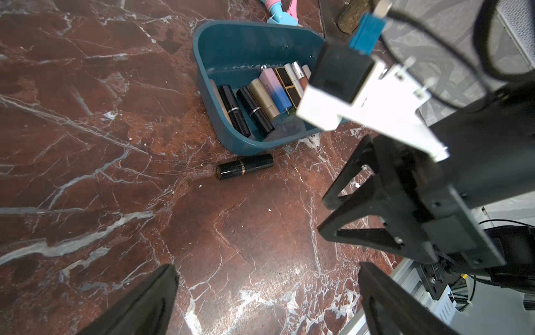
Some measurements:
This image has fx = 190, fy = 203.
Q1. How much more must the gripper move forward for its fingers to be level with the black lipstick? (in centimeters) Format: JSON
A1. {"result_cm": 15.6}

Q2. Would moving the gripper 10 centimetres in its pointing direction leave it still before the dark teal storage box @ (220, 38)? Format: JSON
A2. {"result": true}

Q3. Which way, and how far, should the hand shift sideways to be centered on the black lipstick? (in centimeters) Format: JSON Positive means right.
A3. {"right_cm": -2.7}

